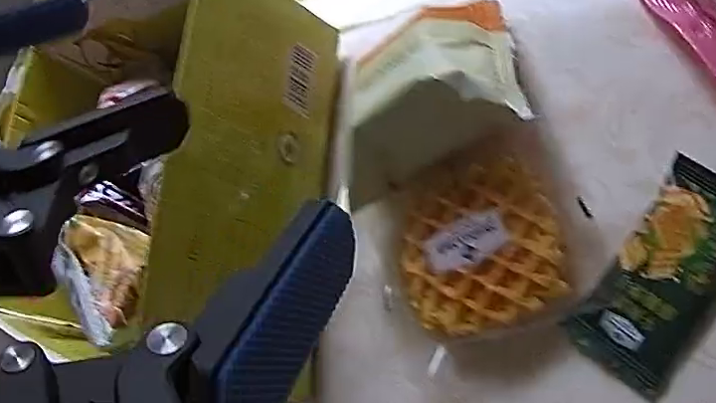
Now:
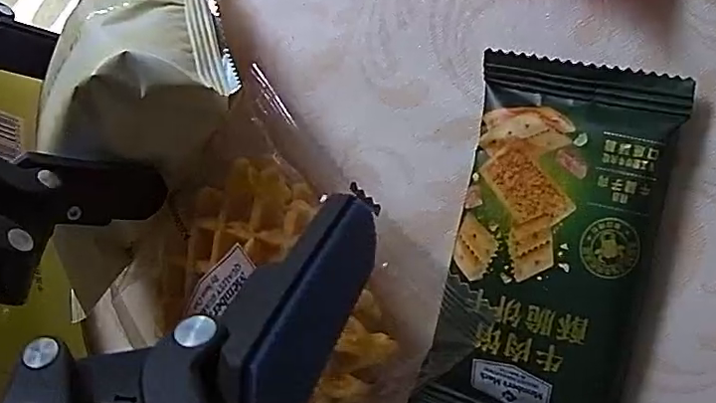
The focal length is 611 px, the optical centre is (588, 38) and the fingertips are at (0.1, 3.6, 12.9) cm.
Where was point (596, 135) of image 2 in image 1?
out of view
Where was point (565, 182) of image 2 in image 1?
[693, 237]
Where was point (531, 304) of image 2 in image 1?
[651, 292]
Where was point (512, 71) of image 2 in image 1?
[687, 168]
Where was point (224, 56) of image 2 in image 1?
[520, 91]
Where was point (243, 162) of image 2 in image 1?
[509, 158]
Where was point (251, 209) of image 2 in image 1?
[508, 189]
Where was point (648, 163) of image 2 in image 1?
out of view
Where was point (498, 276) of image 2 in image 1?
[639, 272]
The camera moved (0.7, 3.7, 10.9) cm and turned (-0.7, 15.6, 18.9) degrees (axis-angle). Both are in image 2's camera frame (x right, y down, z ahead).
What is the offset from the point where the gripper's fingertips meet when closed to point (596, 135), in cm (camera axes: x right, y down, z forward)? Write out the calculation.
Match in image 1: out of view, so can't triangulate
Depth ≈ 13.1 cm
Right of the camera = (x − centre x) × depth ÷ focal length = (596 − 588) × 13.1 ÷ 611 = 0.2 cm
Down from the camera = (y − centre y) × depth ÷ focal length = (135 − 38) × 13.1 ÷ 611 = 2.1 cm
From the fingertips = (right, down, depth) − fingertips = (0.2, 2.1, 13.1) − (0.1, 3.6, 12.9) = (0.1, -1.5, 0.2) cm
Would the fingertips close on that exact spot? maybe
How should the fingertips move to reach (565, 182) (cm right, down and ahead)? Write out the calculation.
Match in image 1: (693, 237)
Lens distortion: too large to triangulate
Depth ≈ 12.9 cm
Right of the camera = (x − centre x) × depth ÷ focal length = (565 − 588) × 12.9 ÷ 611 = -0.5 cm
Down from the camera = (y − centre y) × depth ÷ focal length = (182 − 38) × 12.9 ÷ 611 = 3.0 cm
From the fingertips = (right, down, depth) − fingertips = (-0.5, 3.0, 12.9) − (0.1, 3.6, 12.9) = (-0.6, -0.6, 0.0) cm
Would the fingertips close on that exact spot? yes
